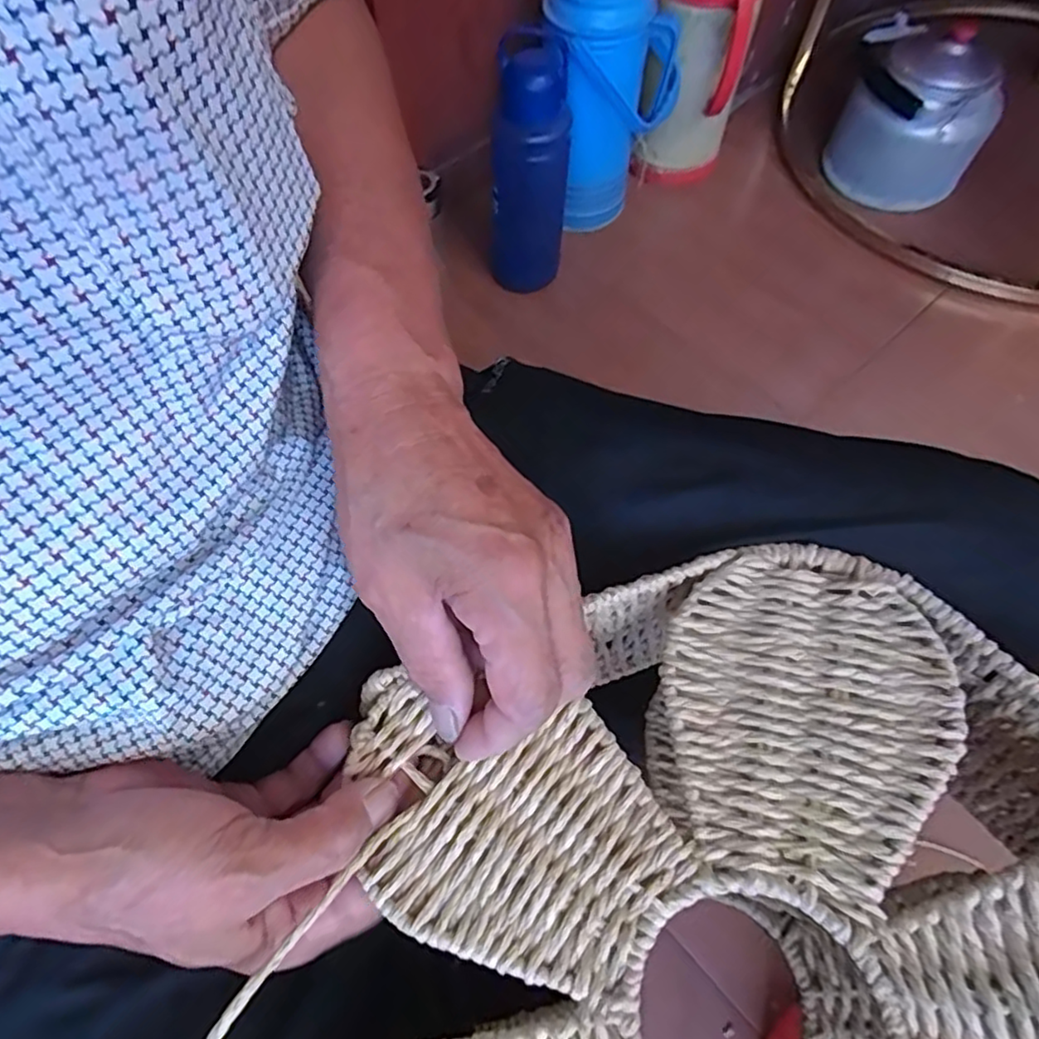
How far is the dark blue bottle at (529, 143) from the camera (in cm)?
89.1
